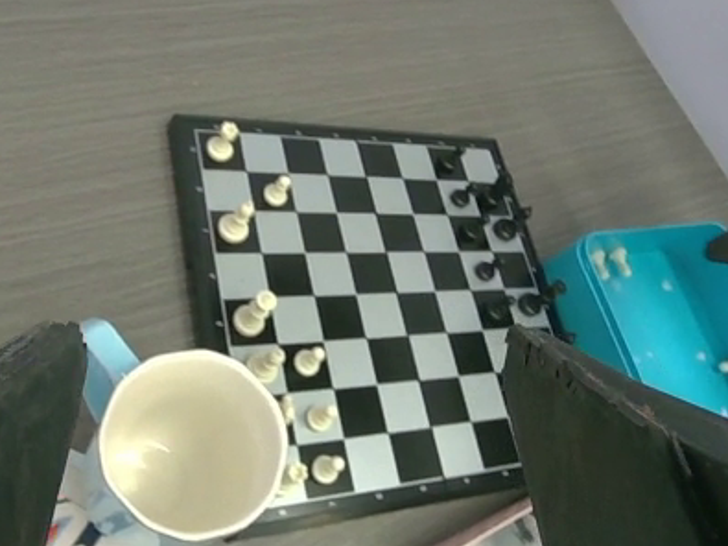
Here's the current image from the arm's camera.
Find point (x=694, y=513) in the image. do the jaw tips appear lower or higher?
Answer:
Higher.
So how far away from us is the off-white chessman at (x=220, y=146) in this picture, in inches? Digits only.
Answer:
19.6
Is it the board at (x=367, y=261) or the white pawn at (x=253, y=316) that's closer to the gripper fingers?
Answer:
white pawn
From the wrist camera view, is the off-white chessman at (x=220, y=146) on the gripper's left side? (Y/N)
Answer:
Y.
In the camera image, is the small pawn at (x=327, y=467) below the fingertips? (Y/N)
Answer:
Y.
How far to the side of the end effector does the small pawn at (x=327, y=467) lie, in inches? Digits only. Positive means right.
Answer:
0.6
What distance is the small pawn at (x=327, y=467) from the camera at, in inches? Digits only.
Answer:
16.6
